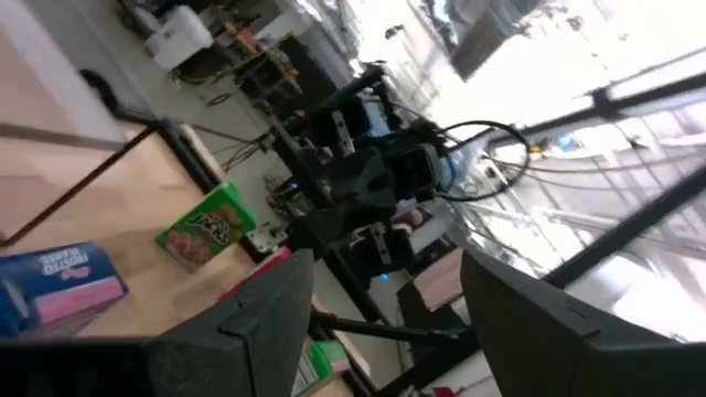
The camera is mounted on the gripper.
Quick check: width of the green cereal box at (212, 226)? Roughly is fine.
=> 71mm.
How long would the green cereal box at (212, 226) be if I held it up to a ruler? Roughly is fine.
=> 124mm.
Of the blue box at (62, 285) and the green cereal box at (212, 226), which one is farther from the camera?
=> The green cereal box.
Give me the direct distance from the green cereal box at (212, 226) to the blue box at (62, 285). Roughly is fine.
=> 311mm.
